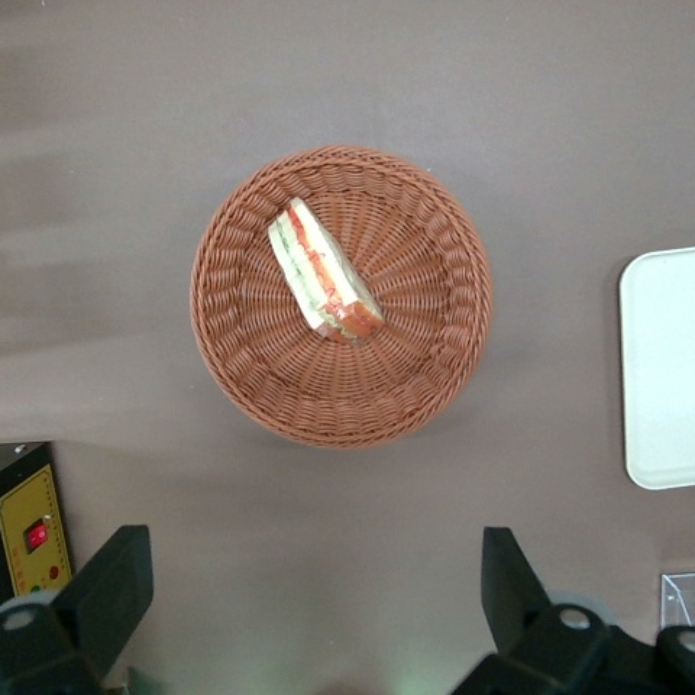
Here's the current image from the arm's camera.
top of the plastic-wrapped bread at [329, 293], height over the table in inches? 5.0 in
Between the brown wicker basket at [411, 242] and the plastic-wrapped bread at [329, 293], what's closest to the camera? The plastic-wrapped bread
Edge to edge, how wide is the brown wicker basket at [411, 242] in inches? 11.4 in
